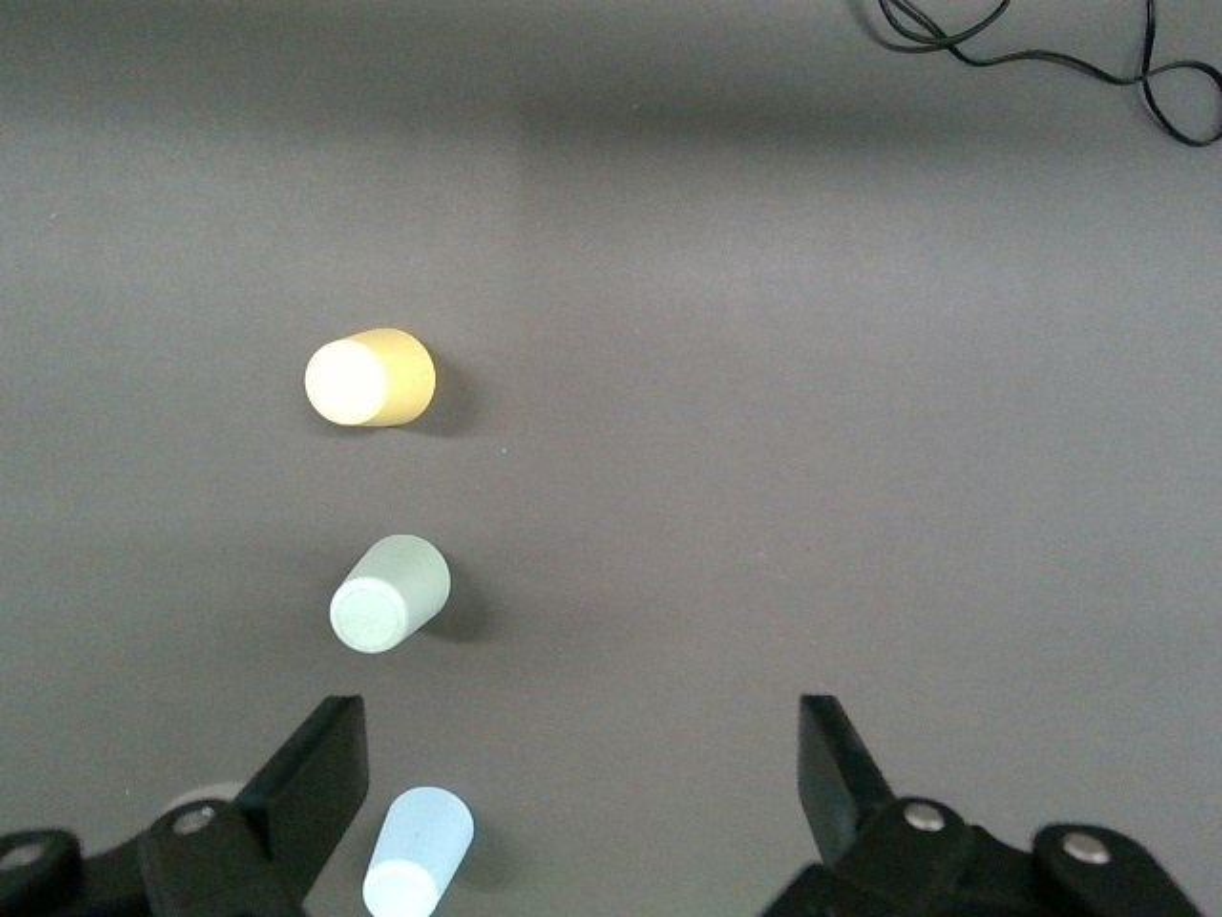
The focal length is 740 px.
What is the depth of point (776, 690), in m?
0.615
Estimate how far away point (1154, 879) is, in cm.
9.1
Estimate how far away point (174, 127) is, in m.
0.549
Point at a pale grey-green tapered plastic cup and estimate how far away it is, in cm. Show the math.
Position in the image: (396, 587)
Edges: (357, 563), (420, 625)
Apparent span = √((420 - 357)² + (625 - 563)²) = 88 px
Actual span ≈ 6.5 cm
Distance = focal length × actual span / apparent span = 740 × 6.5 / 88 = 54.7 cm
